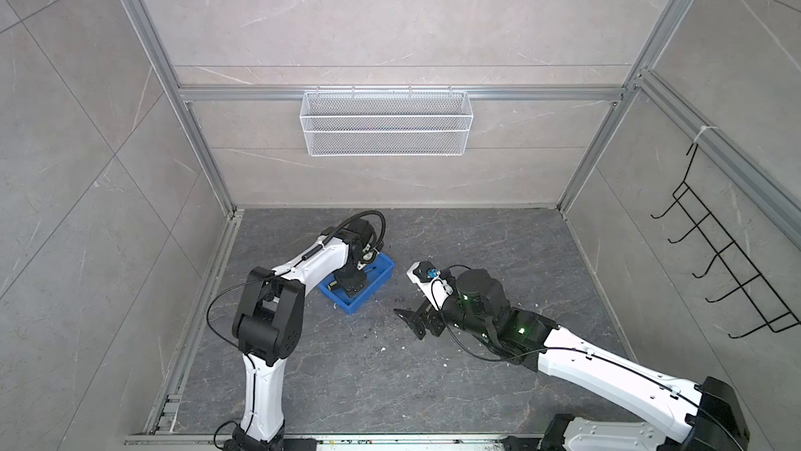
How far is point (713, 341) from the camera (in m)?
0.735
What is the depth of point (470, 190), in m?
1.216
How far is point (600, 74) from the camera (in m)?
0.925
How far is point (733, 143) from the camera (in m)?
0.683
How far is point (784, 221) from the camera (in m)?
0.569
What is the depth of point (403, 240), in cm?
114.3
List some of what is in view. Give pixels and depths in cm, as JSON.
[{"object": "black wire hook rack", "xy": [766, 323], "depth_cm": 60.7}, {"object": "white wire mesh basket", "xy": [353, 118], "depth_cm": 92.9}]
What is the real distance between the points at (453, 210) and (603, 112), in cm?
51.6
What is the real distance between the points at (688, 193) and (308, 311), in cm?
95.2
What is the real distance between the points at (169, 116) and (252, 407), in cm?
78.8
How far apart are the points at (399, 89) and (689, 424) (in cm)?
84.6
